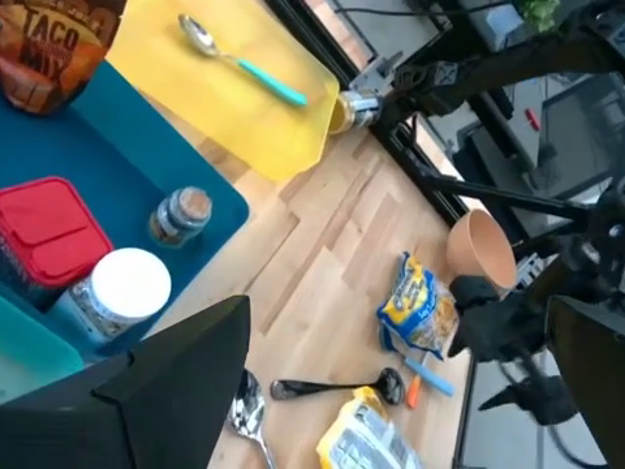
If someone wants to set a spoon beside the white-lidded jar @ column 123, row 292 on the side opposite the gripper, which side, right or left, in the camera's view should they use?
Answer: Left.
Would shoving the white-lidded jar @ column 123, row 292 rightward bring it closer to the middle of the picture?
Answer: Yes.
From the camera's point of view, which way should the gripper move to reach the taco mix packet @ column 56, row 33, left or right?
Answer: Left.
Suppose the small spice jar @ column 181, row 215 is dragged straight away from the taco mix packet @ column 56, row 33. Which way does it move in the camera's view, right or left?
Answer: Right.
